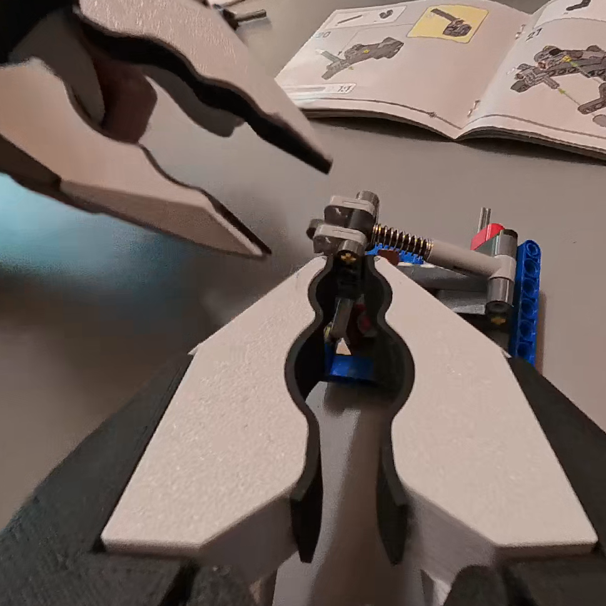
point (57, 91) camera range - 0.163 meters
real distance point (391, 60) to point (406, 589) - 0.251 meters
point (391, 60)-point (406, 589) closer to camera - point (406, 589)
point (164, 578) distance from lens - 0.061 meters
d_depth(point (132, 246), point (408, 545)) - 0.199 meters
point (293, 373) depth value - 0.093 meters
distance between point (164, 578) and point (293, 373) - 0.040 meters
